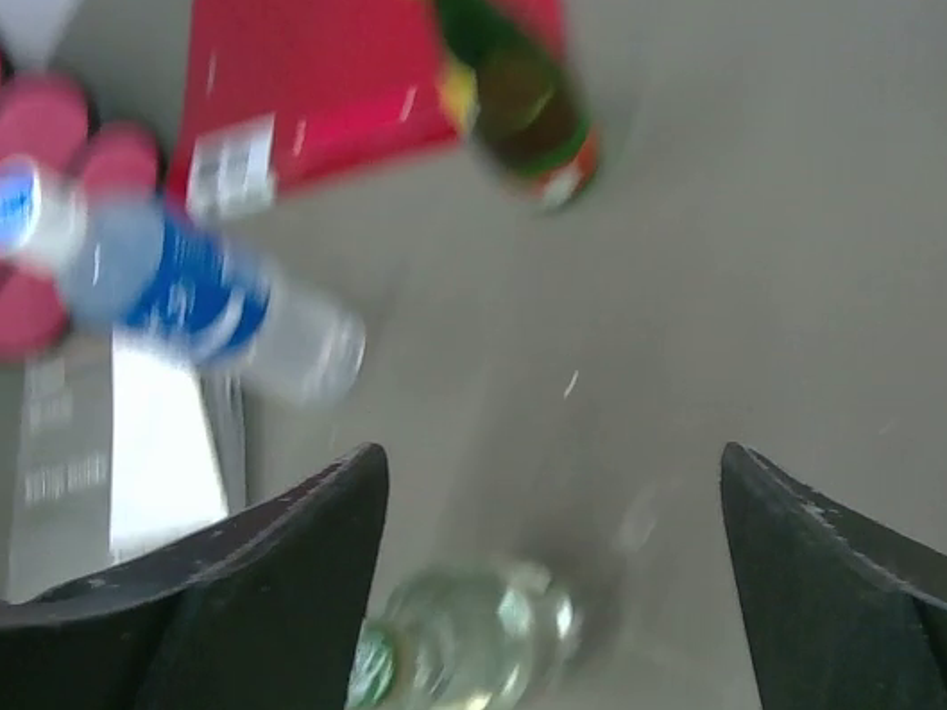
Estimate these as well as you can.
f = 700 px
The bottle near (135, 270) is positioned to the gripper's left.
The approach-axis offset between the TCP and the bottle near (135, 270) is 5.4 inches.
